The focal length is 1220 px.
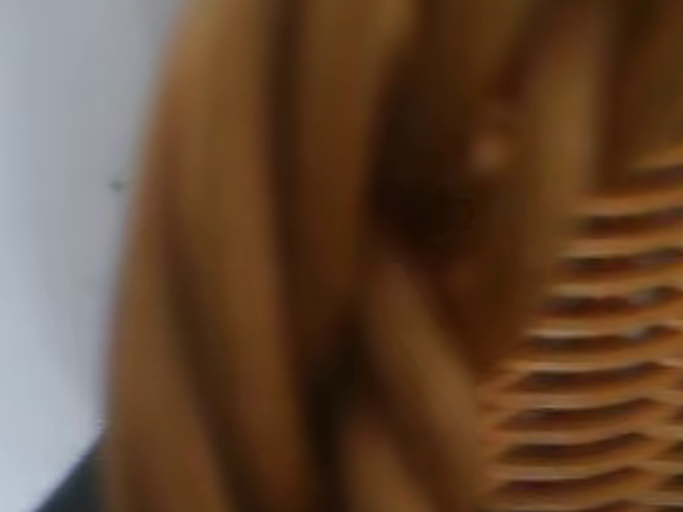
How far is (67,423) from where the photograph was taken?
150mm

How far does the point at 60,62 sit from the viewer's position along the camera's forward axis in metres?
0.13

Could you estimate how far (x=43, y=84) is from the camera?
0.427ft

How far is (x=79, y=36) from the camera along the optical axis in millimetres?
129

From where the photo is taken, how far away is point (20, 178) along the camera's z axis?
13.4 cm
